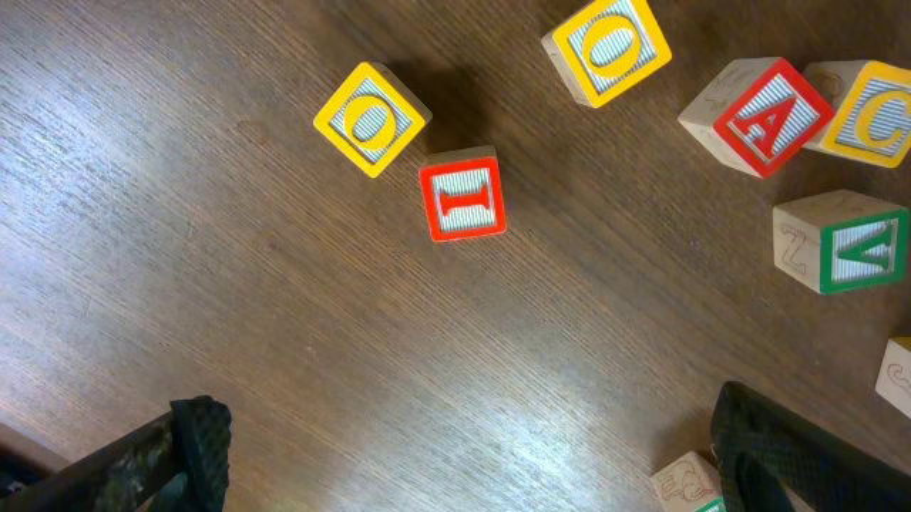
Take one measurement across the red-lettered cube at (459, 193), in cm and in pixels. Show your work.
Actual size ≈ 2.9 cm
Opposite edges: (424, 199), (500, 188)
Apparent size = sqrt((500 - 424)^2 + (199 - 188)^2) = 77 px
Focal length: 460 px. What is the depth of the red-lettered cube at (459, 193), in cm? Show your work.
Depth = focal length * actual size / apparent size = 460 * 2.9 / 77 = 17.3 cm
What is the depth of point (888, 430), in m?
0.238
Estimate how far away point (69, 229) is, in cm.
22.2
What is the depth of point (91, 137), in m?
0.204
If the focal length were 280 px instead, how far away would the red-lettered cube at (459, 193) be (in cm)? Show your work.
Depth = focal length * actual size / apparent size = 280 * 2.9 / 77 = 10.5 cm
